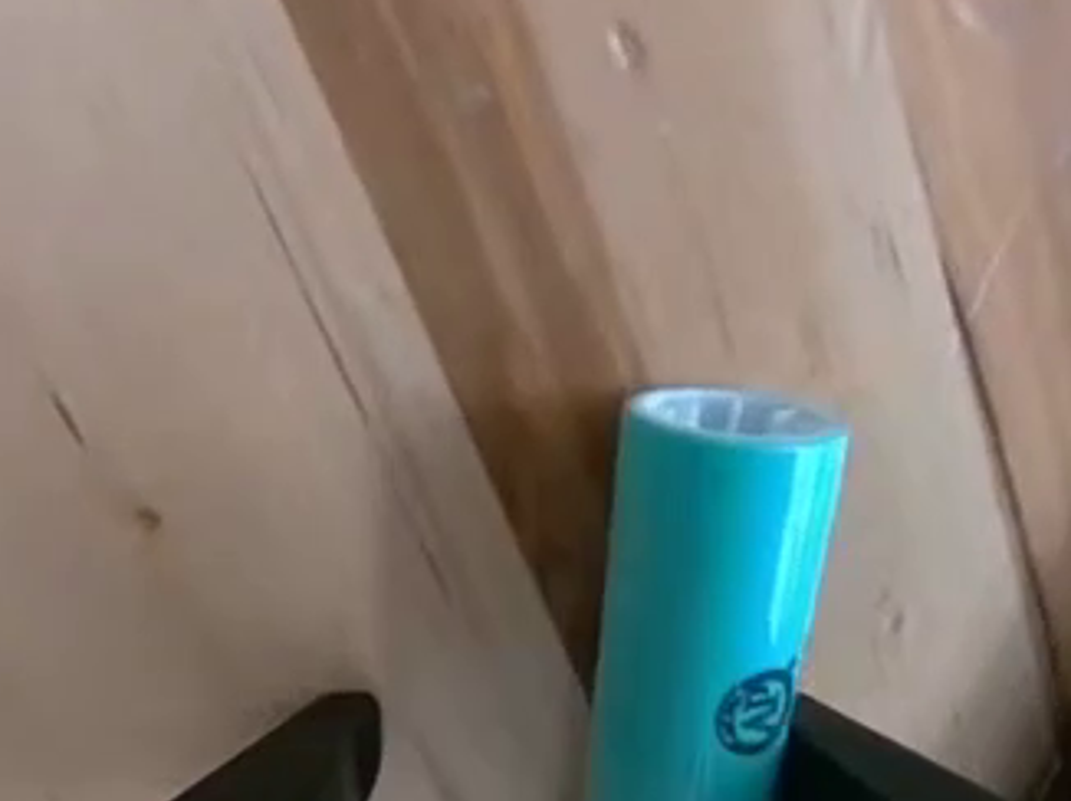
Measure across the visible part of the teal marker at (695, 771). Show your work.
Actual span ≈ 1.5 cm
Endpoints: (594, 761), (774, 780)
Span in the image = √((774 - 594)² + (780 - 761)²) = 181 px
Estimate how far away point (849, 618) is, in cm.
9.4
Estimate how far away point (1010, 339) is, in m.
0.084
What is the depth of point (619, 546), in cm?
8.3
